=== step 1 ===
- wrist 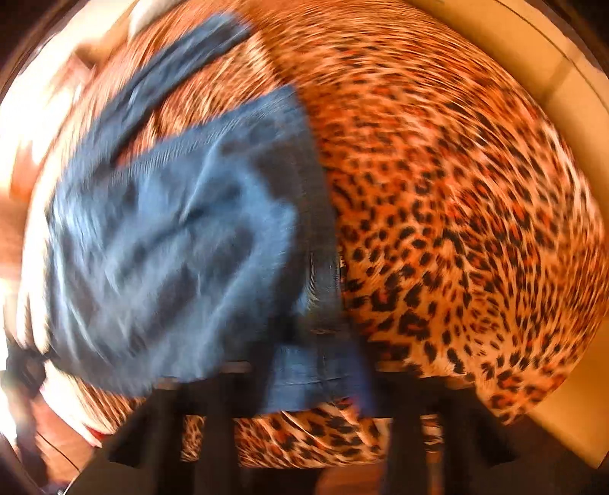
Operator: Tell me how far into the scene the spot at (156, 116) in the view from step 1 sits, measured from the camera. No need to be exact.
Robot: about 19 centimetres
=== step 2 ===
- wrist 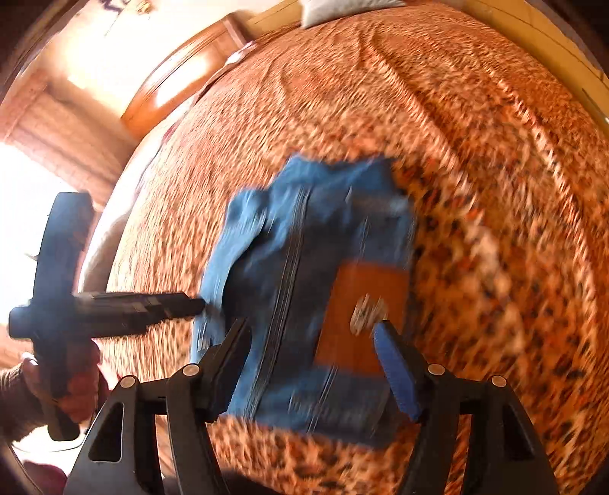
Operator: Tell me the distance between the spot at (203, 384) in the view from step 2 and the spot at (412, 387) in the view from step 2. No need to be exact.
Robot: about 7 centimetres
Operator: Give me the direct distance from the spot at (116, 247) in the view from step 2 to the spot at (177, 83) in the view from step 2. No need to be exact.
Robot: about 182 centimetres
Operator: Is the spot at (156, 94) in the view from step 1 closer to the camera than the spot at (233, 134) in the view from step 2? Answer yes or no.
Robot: yes
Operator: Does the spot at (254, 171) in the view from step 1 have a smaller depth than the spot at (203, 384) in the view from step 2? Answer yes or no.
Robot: no
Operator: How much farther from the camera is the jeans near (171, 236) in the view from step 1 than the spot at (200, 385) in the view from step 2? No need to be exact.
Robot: 7 centimetres
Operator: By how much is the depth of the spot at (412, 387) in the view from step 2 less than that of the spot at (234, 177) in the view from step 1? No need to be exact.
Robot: 7 centimetres
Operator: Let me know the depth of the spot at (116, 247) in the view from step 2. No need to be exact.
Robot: about 65 centimetres
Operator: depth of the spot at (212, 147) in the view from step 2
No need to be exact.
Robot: about 51 centimetres
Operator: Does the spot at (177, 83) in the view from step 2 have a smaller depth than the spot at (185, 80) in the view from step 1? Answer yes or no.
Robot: no
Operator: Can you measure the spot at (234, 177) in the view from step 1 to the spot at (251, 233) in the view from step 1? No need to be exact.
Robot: about 4 centimetres
